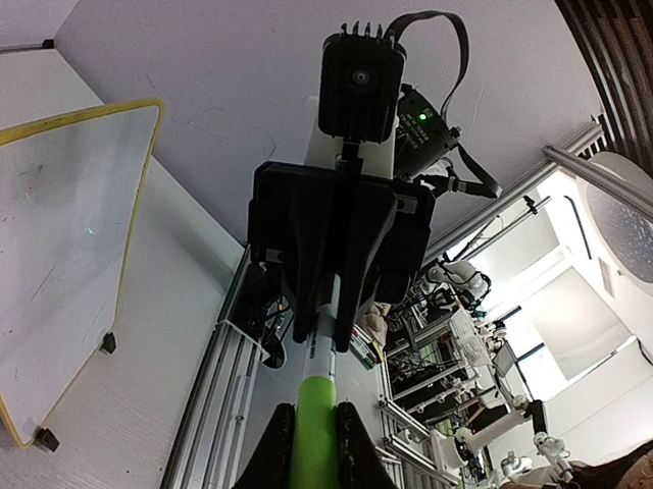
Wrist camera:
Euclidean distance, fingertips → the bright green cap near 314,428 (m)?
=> Approximately 0.019 m.
